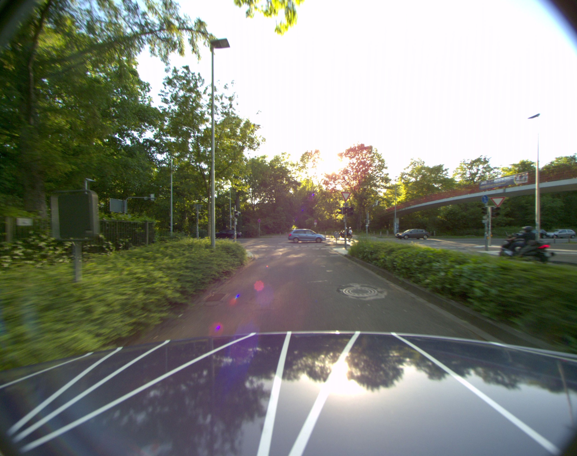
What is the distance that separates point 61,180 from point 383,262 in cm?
1239

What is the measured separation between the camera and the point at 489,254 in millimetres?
13774

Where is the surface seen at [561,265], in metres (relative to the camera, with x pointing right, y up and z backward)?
(12.26, -1.56, -9.13)

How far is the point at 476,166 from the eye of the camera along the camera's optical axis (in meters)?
66.8

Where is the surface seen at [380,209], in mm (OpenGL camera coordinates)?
(21464, 4819, -47804)

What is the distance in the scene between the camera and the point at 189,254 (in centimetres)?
610

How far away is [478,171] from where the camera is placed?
2346 inches

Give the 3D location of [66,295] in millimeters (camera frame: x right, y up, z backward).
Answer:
(-3114, -907, -2826)

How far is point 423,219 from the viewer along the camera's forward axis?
146ft

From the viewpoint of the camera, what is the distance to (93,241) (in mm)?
7897

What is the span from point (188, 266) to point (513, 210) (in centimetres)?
6652

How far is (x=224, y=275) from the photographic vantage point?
20.5 ft

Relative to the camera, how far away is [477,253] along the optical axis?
14.3 metres

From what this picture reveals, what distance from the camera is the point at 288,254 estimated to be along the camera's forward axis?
13806 mm

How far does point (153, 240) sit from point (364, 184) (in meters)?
38.8

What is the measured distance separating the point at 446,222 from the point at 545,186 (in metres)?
22.6

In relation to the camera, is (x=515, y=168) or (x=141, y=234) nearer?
(x=141, y=234)

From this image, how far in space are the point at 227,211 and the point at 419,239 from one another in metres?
35.9

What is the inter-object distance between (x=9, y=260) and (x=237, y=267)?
6.20 metres

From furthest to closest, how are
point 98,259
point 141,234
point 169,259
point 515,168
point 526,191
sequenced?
1. point 515,168
2. point 526,191
3. point 141,234
4. point 98,259
5. point 169,259

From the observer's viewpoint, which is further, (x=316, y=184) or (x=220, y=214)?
(x=316, y=184)

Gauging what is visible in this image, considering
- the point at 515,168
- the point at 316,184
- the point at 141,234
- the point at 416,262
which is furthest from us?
the point at 316,184

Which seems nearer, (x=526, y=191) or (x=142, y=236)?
(x=142, y=236)
